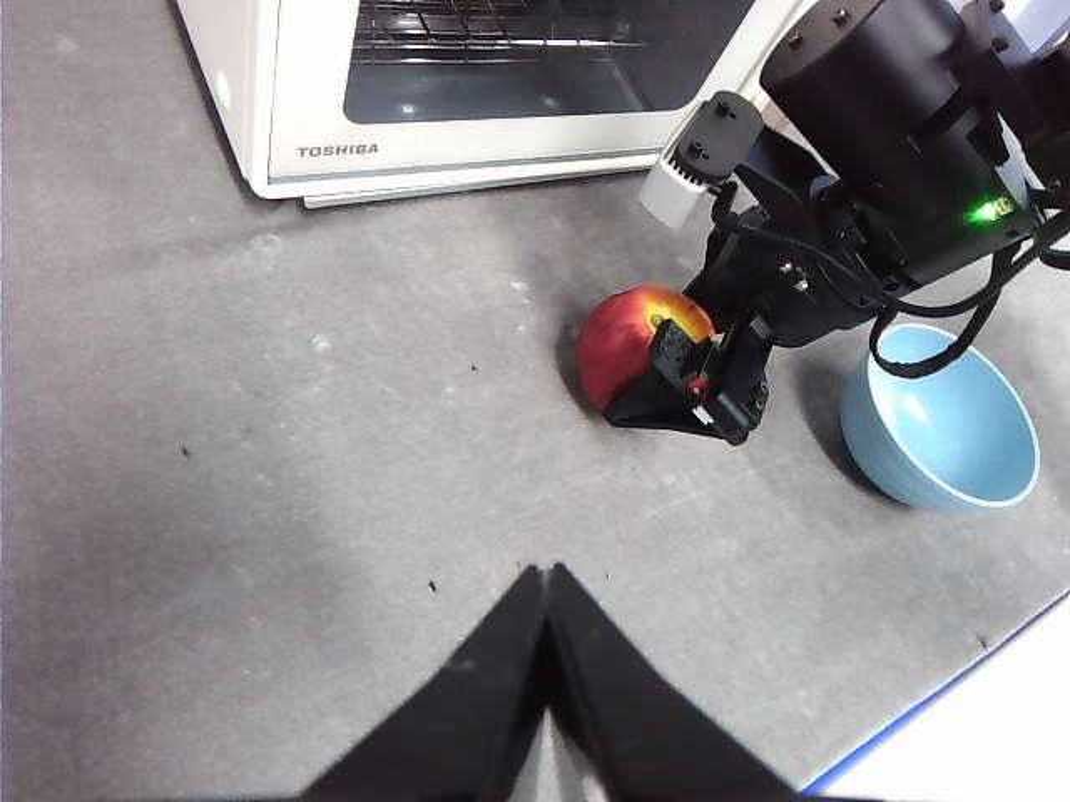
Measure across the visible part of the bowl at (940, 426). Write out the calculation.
True size ≈ 11.7 cm
Edge pixels: (842, 432), (1034, 426)
Apparent size = √((1034 − 842)² + (432 − 426)²) = 192 px
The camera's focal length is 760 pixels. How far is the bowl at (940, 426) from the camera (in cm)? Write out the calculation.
Depth = focal length × true size / apparent size = 760 × 11.7 / 192 = 46.3 cm
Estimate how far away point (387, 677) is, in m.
0.32
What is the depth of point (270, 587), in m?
0.32
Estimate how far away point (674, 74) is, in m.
0.48
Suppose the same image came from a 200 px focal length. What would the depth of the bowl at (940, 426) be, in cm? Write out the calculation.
Depth = focal length × true size / apparent size = 200 × 11.7 / 192 = 12.2 cm
